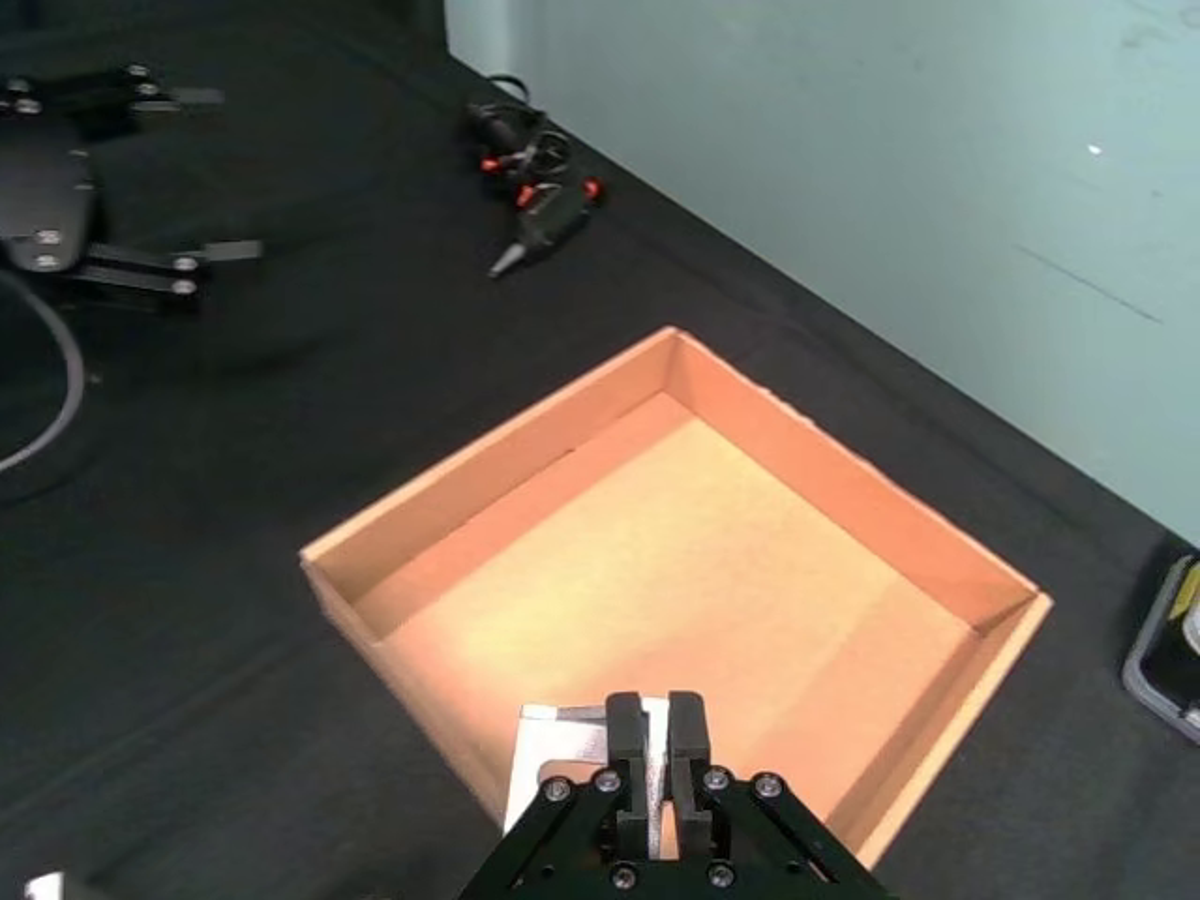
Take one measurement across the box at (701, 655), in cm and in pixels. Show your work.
Real size ≈ 20.2 cm
Edges: (439, 465), (911, 808)
Apparent size = √((911 - 439)² + (808 - 465)²) = 583 px
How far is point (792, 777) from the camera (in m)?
0.266
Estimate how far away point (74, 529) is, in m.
0.303
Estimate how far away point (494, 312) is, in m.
0.417
